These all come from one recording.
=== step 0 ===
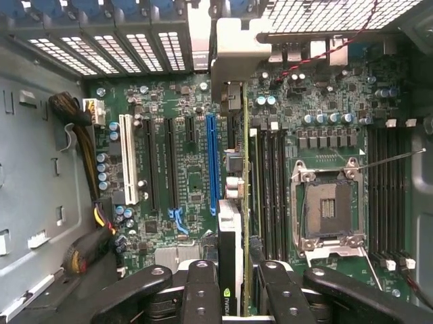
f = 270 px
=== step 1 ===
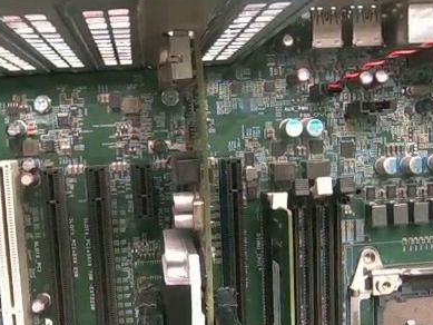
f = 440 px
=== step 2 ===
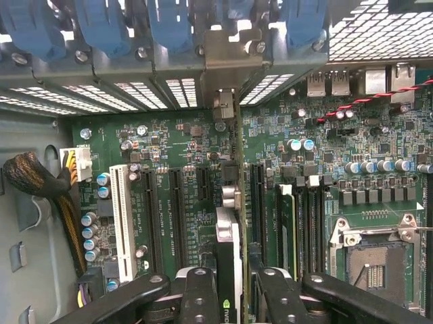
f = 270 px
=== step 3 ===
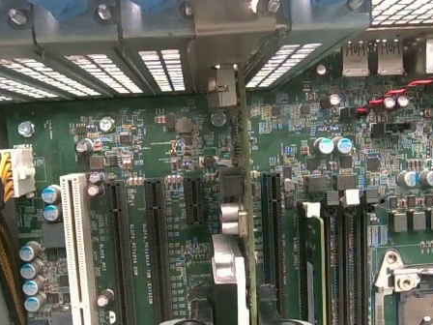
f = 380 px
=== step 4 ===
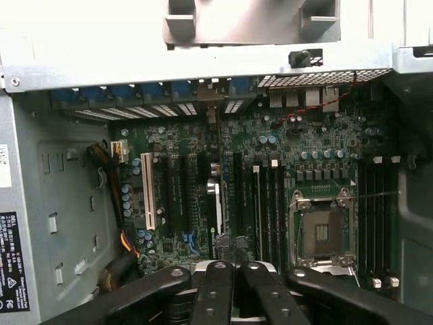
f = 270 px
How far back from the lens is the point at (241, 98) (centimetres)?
roughly 19.9cm

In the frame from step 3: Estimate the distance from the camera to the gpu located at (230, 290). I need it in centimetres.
roughly 13.1cm

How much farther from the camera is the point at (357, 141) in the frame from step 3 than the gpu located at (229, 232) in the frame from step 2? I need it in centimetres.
6.8cm

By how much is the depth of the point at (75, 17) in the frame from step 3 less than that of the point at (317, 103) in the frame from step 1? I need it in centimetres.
12.4cm

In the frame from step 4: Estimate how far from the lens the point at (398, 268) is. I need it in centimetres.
roughly 31.3cm

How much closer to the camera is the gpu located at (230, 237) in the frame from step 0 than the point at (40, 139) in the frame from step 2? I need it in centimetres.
4.4cm

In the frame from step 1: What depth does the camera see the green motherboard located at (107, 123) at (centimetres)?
roughly 19.8cm

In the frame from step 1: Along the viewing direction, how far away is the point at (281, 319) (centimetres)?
roughly 21.2cm

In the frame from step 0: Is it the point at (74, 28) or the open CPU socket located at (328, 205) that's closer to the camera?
the point at (74, 28)

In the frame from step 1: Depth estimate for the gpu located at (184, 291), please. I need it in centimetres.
roughly 13.3cm

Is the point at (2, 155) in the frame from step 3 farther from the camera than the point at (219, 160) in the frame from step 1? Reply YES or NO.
NO

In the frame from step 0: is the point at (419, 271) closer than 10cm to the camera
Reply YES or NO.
NO

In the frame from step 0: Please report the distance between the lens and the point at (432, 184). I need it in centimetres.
roughly 25.8cm

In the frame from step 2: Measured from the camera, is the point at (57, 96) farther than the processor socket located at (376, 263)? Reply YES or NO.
NO

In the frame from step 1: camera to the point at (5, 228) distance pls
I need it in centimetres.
roughly 18.2cm

